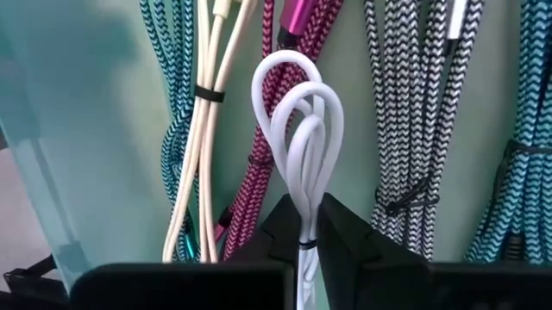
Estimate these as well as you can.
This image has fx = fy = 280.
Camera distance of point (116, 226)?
18.8 cm
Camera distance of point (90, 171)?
18.0 cm
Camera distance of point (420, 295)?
3.7 cm
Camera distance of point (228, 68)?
11.2 cm
